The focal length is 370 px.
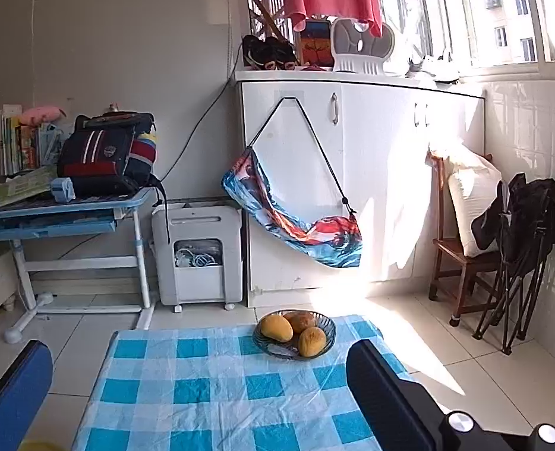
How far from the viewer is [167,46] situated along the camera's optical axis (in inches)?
57.04

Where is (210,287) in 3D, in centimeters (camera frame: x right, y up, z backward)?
(-28.4, -26.8, -154.0)

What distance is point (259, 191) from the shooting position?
1.406 meters

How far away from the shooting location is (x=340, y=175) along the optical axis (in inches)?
58.68

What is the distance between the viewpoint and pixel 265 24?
5.529 feet

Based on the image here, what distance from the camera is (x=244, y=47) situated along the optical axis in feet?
5.196

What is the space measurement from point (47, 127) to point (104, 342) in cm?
98.5

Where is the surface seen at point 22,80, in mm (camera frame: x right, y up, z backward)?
(-1157, 719, -1324)

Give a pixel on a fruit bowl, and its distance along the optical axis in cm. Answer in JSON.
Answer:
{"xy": [295, 334], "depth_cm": 66.2}

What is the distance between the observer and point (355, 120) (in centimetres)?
144.8

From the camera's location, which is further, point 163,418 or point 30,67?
point 30,67

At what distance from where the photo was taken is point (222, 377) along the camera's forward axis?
1.785 ft

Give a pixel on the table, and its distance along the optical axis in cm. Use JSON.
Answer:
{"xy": [229, 450], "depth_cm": 40.2}

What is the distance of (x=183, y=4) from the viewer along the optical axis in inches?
55.48

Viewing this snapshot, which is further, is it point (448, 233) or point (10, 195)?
point (448, 233)

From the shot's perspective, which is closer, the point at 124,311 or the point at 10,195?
the point at 10,195

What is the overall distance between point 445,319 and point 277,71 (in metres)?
1.258

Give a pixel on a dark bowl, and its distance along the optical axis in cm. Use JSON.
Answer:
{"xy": [327, 331], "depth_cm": 64.5}

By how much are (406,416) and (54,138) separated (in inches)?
66.40

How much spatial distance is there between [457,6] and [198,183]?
5.977ft
